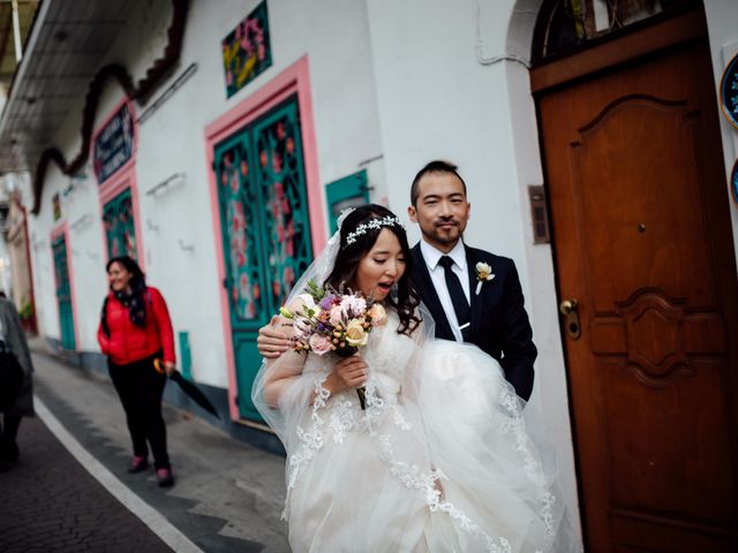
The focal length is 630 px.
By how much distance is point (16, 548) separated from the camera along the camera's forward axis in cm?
412

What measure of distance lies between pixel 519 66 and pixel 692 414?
6.99 ft

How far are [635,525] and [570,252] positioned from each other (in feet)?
5.04

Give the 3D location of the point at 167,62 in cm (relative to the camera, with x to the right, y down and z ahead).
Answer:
(-246, -262, 768)

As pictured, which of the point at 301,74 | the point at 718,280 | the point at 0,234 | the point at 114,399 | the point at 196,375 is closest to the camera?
the point at 718,280

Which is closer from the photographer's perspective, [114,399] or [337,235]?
[337,235]

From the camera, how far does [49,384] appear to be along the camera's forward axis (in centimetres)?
1198

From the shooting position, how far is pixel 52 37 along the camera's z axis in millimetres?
9312

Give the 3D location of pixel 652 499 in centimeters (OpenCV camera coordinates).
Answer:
(150, 119, 334)

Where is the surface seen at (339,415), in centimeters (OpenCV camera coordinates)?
(-11, 51, 228)

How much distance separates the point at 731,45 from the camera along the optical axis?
8.63 feet

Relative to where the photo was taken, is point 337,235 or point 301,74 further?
point 301,74

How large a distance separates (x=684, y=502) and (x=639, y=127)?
1.94 m

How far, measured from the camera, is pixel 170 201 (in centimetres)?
838

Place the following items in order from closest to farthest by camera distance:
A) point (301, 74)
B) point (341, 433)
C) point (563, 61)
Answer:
point (341, 433)
point (563, 61)
point (301, 74)

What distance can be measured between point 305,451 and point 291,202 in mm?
3808

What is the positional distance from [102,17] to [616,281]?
8.48 meters

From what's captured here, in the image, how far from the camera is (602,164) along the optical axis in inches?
135

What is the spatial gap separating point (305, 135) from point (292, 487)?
12.2 ft

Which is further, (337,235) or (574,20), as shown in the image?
(574,20)

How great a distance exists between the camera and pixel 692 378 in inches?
124

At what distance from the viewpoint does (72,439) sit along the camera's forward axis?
7.20m

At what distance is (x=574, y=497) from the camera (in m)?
3.62
